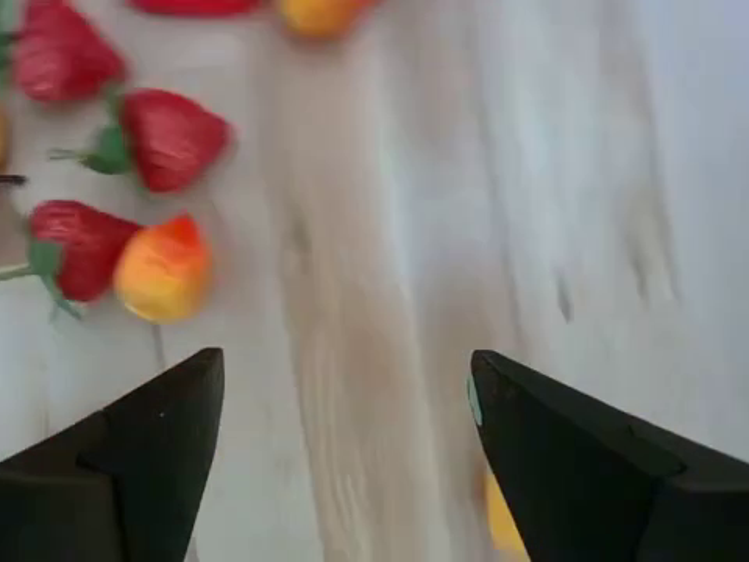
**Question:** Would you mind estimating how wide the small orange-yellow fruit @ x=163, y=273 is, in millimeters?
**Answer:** 30 mm.

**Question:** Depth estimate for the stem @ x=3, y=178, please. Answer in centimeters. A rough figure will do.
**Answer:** 17 cm.

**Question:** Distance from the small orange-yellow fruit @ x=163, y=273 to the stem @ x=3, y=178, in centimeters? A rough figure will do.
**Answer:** 8 cm.

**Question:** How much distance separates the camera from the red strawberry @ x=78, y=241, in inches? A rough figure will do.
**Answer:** 6 in.

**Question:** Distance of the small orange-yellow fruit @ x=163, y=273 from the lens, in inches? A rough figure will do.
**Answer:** 6 in.

